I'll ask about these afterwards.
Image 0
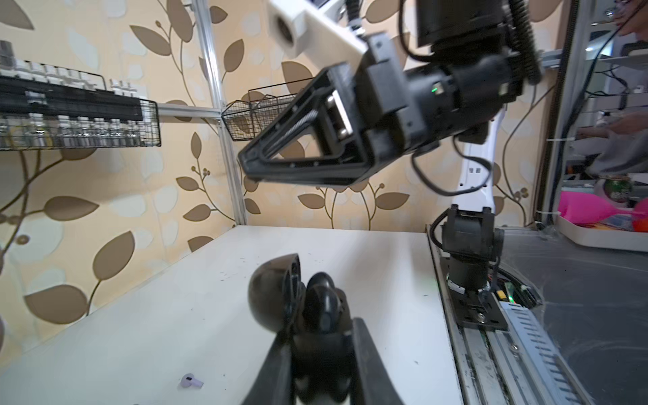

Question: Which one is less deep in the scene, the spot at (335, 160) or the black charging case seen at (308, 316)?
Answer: The black charging case seen at (308, 316)

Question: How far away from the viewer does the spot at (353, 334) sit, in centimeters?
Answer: 7.5 centimeters

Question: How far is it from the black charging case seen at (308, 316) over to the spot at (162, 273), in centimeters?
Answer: 70.9 centimeters

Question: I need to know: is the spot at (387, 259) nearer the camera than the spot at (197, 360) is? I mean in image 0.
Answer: No

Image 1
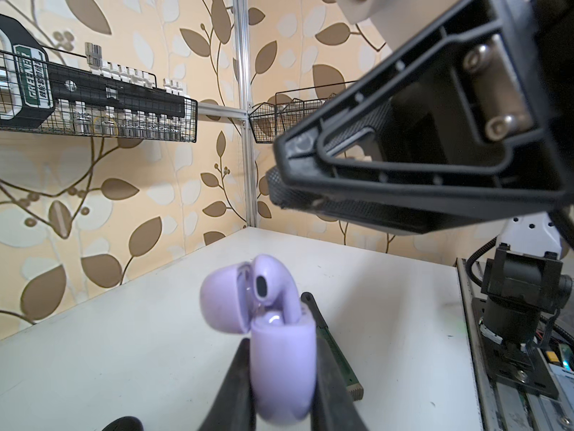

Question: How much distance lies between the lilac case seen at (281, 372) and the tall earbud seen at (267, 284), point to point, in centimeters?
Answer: 2.2 centimeters

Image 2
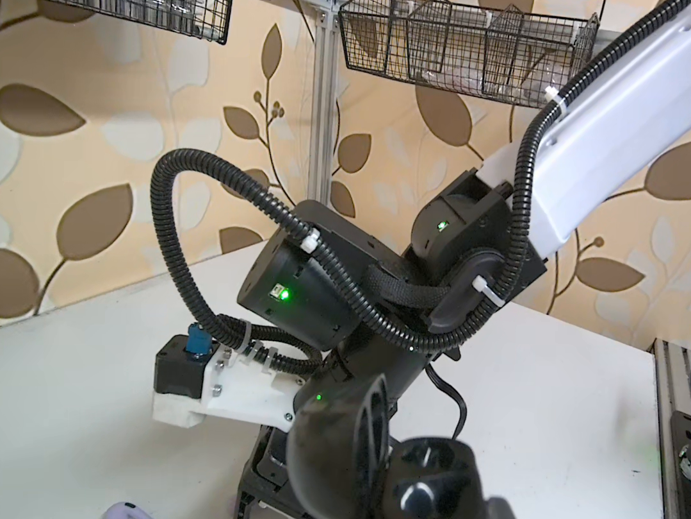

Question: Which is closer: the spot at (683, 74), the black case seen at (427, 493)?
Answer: The black case seen at (427, 493)

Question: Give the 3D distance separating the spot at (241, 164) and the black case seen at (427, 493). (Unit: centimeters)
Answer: 79.2 centimeters

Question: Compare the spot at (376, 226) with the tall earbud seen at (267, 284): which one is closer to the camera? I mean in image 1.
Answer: The tall earbud seen at (267, 284)

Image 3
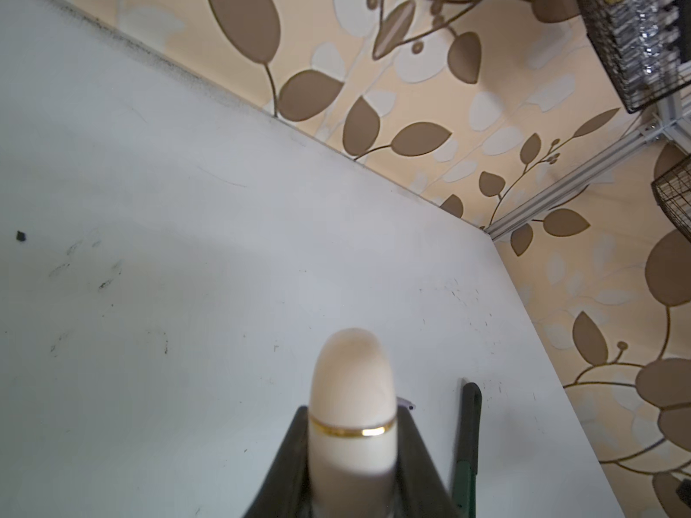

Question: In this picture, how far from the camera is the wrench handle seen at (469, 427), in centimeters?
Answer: 33.9 centimeters

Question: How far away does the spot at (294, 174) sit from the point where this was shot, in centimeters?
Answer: 38.6 centimeters

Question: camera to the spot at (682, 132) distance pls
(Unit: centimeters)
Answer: 56.6 centimeters

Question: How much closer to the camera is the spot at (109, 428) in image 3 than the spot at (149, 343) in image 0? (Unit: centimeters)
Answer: 22.5 centimeters

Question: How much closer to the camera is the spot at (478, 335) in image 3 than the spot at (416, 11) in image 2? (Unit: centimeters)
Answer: 24.7 centimeters

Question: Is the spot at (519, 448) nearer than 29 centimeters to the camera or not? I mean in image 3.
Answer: No

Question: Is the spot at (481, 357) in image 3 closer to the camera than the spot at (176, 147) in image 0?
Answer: Yes

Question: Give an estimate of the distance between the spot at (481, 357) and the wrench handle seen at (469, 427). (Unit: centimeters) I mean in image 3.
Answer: 14.3 centimeters

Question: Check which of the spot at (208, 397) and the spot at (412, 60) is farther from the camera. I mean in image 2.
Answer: The spot at (412, 60)

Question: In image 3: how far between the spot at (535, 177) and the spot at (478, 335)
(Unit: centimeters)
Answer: 43.7 centimeters

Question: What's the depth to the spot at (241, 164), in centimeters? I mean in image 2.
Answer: 81.7 centimeters

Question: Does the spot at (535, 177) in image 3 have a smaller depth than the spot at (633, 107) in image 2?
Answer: No

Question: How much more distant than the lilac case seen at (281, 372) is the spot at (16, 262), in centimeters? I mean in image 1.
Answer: 38.4 centimeters

